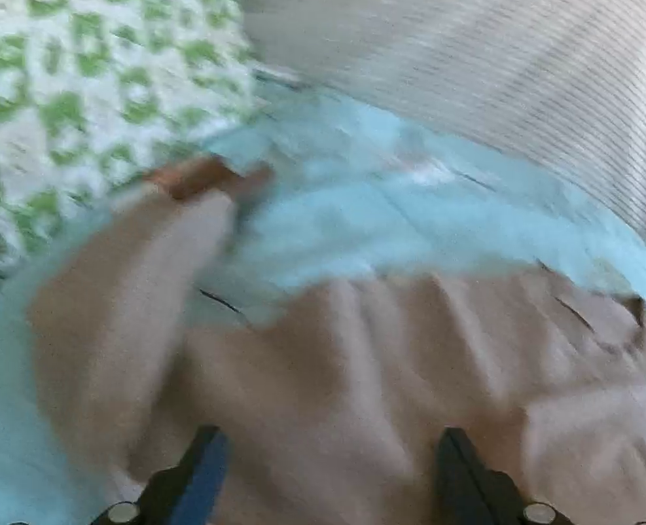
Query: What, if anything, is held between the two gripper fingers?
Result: Nothing clearly held
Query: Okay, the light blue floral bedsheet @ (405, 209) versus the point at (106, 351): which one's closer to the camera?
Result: point at (106, 351)
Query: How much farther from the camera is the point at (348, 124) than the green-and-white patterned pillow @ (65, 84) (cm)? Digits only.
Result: 23.6
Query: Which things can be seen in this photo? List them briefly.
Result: Brown garment, light blue sheet, green-and-white patterned fabric, pale striped fabric, gripper fingers
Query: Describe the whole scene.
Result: A brown garment with a sleeve pointing upward lies on a light blue sheet. Behind it are a green-and-white patterned fabric on the left and a pale striped fabric on the right. Two dark gripper fingers show at the bottom edge, and the picture is somewhat blurry.
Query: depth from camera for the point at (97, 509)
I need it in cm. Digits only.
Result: 13.7
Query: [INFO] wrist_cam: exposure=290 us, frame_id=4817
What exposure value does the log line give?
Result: The log line gives an exposure of 290 us.
